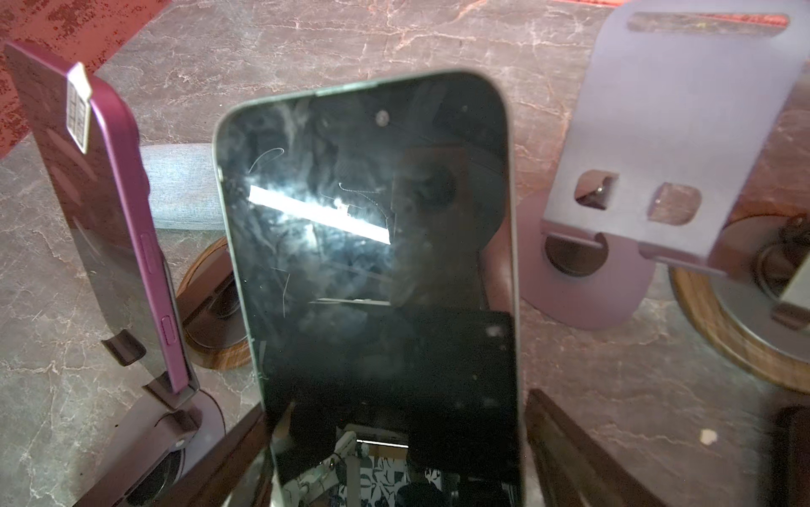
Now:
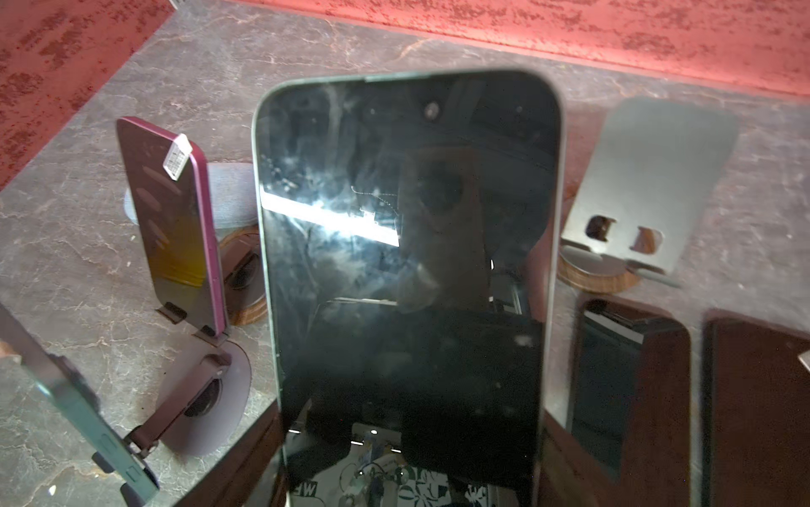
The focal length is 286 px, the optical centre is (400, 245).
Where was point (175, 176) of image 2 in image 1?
[83, 147]
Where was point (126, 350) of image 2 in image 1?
[77, 384]
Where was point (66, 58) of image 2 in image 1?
[77, 25]
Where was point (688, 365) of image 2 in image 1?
out of view
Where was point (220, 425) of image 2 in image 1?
out of view
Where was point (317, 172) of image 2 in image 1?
moved
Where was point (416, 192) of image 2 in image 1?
moved
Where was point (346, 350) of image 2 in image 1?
moved
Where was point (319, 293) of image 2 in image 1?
moved
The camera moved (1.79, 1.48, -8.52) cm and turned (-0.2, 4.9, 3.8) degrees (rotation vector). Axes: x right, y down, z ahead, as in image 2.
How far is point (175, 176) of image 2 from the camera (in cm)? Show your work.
Same point in image 1: (83, 147)
Lens distortion: small
Without the rotation = (83, 147) rotated by (0.2, -4.9, -3.8) degrees = (15, 159)
Disparity in x = 15 - 175 = -160 px
Pixels from centre = 15 - 400 = -385 px
Depth = (focal length * move right - pixels from centre * move ahead) / disparity = (286 * 1.79 - (-385) * (-8.52)) / (-160) = (511.94 - 3280.2) / (-160) = -2768.26 / (-160) = 17.3 cm
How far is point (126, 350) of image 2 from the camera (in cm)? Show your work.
Same point in image 1: (77, 384)
Lens distortion: small, but non-square pixels can throw off triangulation
Depth ≈ 26.7 cm
